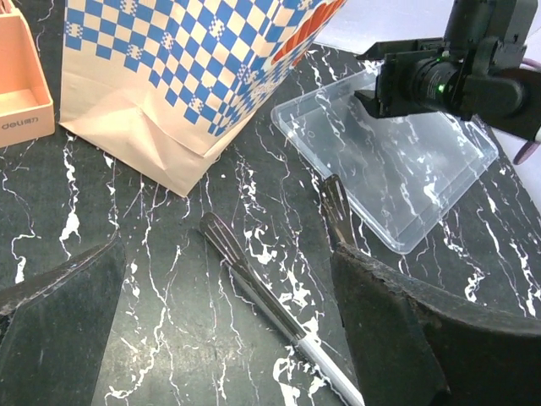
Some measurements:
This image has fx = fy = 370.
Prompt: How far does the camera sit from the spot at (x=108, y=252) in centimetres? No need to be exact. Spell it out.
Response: Thirteen centimetres

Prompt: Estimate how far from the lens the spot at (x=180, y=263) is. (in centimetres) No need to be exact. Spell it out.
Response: Thirty-four centimetres

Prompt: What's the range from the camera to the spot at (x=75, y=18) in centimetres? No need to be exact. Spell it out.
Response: Twenty-six centimetres

